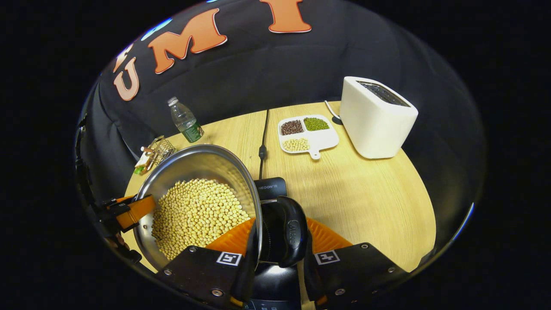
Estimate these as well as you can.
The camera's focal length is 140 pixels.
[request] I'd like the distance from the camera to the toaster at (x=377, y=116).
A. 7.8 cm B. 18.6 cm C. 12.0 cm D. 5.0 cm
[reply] B.
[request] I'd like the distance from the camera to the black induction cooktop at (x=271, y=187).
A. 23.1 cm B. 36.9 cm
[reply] A.
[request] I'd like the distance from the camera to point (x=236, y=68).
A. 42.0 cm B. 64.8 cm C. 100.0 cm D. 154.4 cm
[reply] A.
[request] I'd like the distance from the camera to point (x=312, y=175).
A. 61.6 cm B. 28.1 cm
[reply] B.
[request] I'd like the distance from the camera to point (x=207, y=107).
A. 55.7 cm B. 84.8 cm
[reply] A.
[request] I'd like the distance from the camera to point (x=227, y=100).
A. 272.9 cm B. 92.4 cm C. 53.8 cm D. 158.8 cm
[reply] C.
